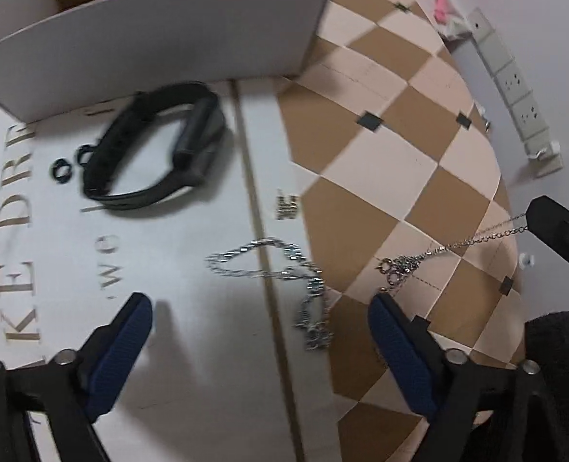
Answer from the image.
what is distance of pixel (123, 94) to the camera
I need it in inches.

5.3

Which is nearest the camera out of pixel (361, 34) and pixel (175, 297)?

pixel (175, 297)

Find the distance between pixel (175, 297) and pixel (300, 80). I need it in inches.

5.4

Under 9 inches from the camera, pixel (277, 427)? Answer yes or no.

Yes

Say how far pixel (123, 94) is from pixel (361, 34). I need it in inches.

6.6

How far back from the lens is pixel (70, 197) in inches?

4.9

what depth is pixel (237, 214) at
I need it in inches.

5.5

